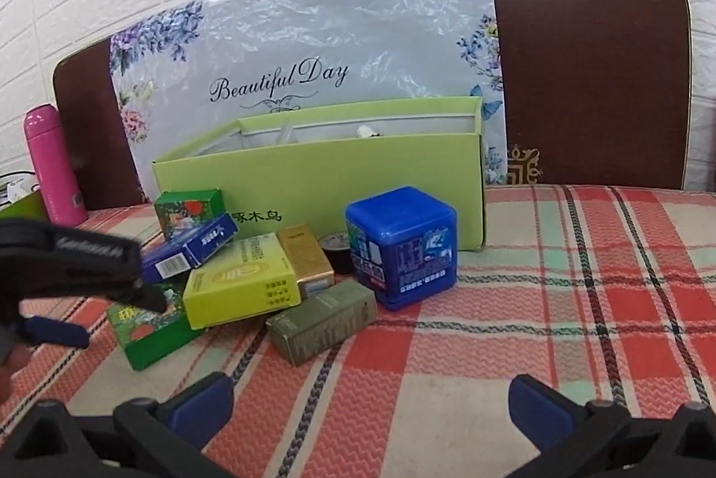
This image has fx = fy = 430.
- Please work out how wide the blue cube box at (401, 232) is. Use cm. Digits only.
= 6.8
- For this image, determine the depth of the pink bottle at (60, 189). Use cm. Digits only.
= 51.9
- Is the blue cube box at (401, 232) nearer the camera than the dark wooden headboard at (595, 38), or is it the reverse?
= blue cube box
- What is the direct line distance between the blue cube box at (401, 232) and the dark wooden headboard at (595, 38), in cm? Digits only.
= 30.3
